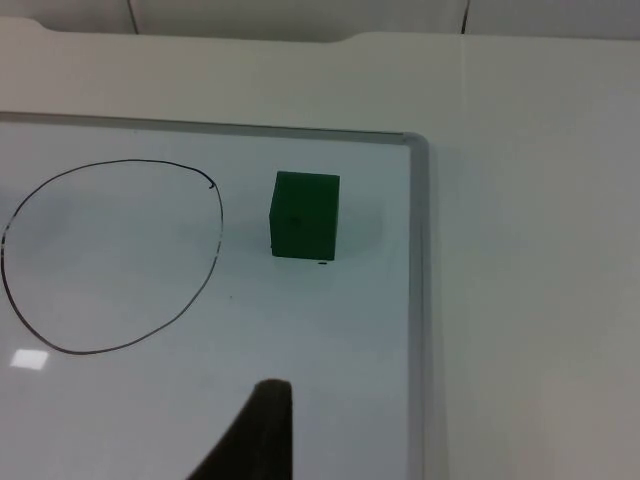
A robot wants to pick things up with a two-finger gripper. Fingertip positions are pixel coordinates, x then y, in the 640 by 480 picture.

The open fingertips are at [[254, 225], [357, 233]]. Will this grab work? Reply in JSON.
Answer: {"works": true}

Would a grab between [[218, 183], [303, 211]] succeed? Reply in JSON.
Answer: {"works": false, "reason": "finger_hits_object"}

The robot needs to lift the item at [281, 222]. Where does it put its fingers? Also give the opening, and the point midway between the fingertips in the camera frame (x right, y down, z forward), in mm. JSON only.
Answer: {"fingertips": [[262, 218], [351, 223]], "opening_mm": 72, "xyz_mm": [-10, -29, 487]}

